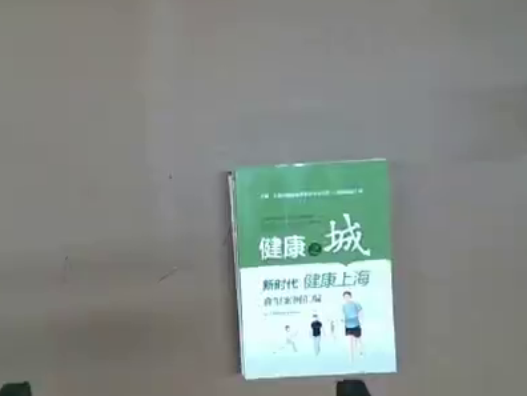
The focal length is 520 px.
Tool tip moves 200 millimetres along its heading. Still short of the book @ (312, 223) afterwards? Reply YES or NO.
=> YES
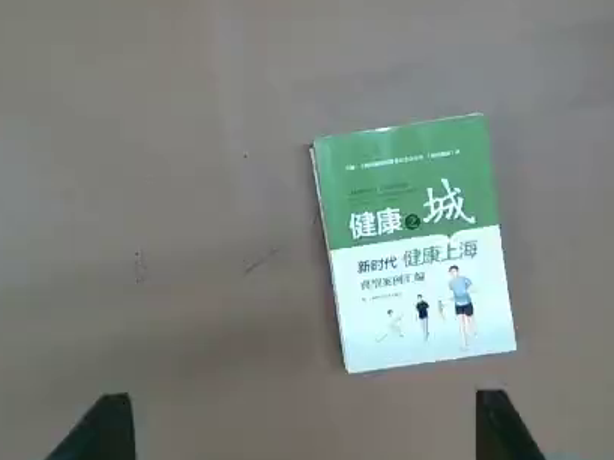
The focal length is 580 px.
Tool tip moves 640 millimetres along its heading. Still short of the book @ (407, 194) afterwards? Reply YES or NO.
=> NO
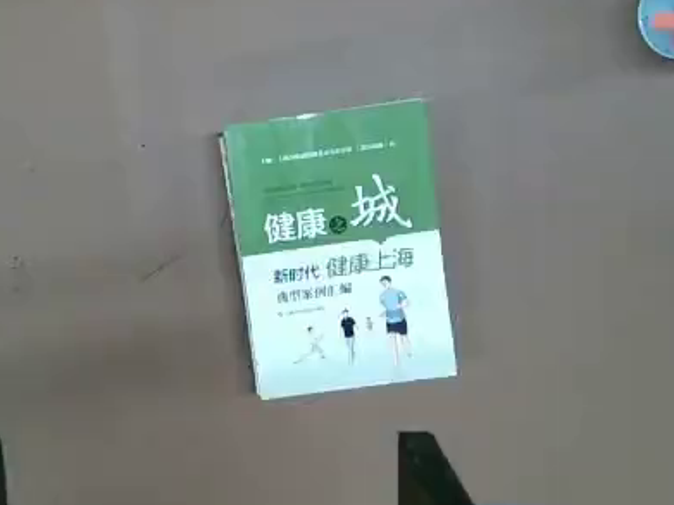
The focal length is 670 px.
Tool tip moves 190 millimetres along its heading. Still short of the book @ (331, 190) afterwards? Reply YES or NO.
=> YES
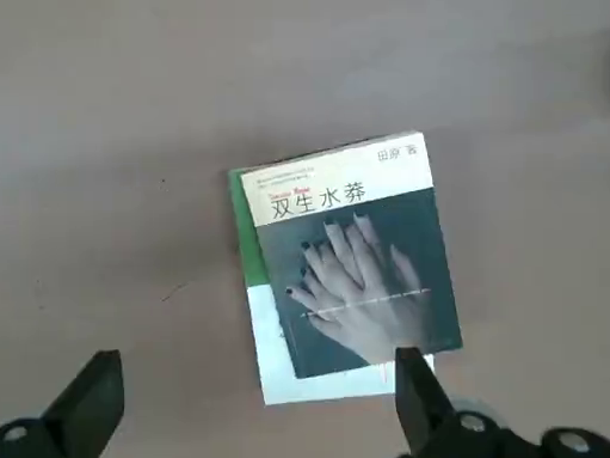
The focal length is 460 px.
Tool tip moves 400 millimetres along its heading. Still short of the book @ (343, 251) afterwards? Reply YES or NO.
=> NO
